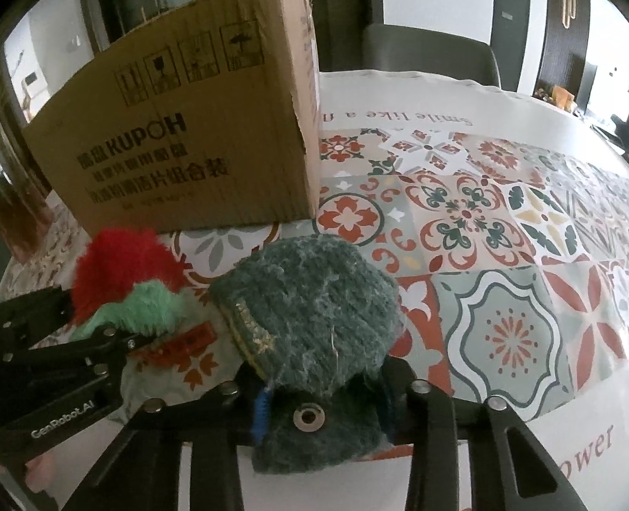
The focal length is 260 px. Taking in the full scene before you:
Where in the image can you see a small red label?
(178, 342)

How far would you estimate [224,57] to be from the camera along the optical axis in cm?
9.0

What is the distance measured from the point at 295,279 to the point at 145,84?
0.129 metres

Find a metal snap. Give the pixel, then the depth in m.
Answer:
(309, 418), 0.083 m

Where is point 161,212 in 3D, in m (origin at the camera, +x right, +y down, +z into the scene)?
(-0.116, -0.034, 0.173)

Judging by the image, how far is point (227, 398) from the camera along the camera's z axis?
7.2 centimetres

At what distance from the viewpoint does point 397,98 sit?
0.326 metres

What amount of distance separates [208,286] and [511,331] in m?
0.194

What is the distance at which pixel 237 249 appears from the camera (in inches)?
6.99

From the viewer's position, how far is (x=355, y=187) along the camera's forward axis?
20.4 centimetres

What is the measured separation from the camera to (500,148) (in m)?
0.236

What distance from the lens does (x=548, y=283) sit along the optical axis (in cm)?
13.2

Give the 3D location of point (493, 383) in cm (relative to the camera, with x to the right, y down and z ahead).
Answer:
(9.6, 6.7, 10.4)

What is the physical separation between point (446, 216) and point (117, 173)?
240mm

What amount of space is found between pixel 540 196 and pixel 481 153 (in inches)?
3.15

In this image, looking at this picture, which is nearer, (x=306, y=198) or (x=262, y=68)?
(x=262, y=68)

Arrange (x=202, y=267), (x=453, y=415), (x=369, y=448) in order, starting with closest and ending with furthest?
(x=453, y=415), (x=369, y=448), (x=202, y=267)

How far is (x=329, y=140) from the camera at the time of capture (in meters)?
0.254

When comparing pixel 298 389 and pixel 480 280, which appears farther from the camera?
pixel 480 280
